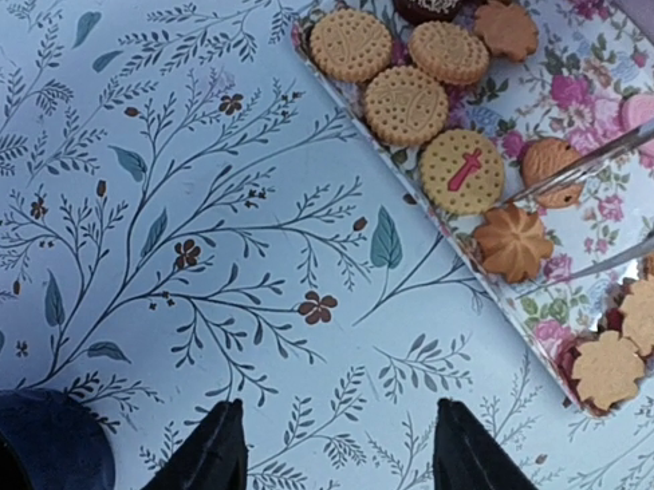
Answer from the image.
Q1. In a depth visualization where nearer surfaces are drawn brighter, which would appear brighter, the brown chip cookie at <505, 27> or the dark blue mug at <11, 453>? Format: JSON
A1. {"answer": "the dark blue mug"}

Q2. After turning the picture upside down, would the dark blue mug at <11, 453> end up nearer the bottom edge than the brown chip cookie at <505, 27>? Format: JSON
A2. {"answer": "no"}

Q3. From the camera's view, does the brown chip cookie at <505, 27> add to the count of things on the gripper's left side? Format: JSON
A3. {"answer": "no"}

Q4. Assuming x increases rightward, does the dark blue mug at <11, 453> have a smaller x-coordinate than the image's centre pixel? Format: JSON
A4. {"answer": "yes"}

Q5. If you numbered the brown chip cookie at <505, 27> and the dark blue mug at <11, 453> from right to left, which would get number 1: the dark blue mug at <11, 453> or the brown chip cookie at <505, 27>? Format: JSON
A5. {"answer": "the brown chip cookie"}

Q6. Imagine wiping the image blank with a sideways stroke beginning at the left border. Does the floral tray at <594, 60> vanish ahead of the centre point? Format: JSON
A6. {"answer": "no"}

